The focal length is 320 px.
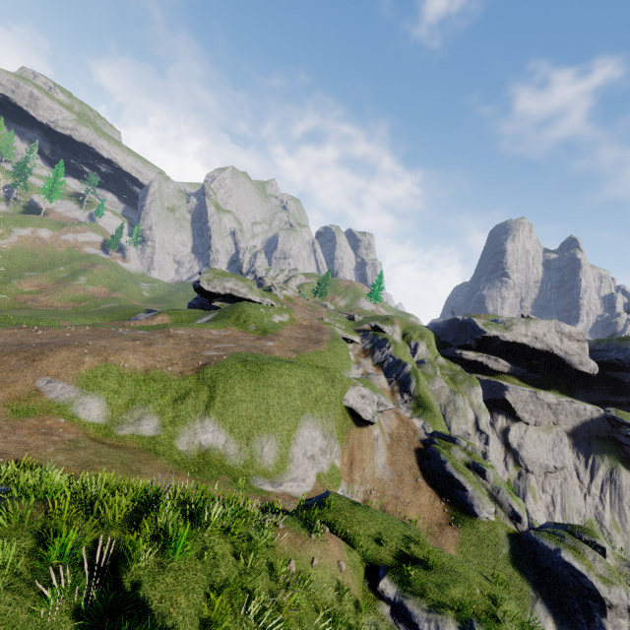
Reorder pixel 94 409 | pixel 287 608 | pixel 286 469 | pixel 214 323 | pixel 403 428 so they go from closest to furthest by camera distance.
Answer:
pixel 287 608 → pixel 94 409 → pixel 286 469 → pixel 403 428 → pixel 214 323

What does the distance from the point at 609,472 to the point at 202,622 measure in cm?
6588

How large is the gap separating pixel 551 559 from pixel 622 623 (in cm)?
355

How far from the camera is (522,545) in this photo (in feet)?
70.0

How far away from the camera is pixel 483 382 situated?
55.6 meters

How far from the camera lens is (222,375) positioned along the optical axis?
877 inches

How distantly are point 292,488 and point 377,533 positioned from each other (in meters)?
7.84

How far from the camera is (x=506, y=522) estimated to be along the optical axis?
23.0 m

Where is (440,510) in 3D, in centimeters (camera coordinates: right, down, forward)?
(942, 1466, 2364)

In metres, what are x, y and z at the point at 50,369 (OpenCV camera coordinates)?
(-15.00, 3.10, 17.88)

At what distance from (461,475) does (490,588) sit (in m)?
13.6

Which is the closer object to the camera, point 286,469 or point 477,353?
point 286,469

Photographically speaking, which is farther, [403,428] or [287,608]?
[403,428]

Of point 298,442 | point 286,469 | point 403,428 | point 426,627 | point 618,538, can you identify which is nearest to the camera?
point 426,627

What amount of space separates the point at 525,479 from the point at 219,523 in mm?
55093

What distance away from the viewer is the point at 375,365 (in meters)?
44.4

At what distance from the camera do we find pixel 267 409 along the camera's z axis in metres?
21.9

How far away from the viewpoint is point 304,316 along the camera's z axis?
50219mm

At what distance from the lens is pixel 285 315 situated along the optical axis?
46.6 m

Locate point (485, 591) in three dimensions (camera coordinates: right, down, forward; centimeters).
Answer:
(647, 1046, 1194)

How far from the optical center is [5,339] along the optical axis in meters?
21.1

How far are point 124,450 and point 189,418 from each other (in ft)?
13.4
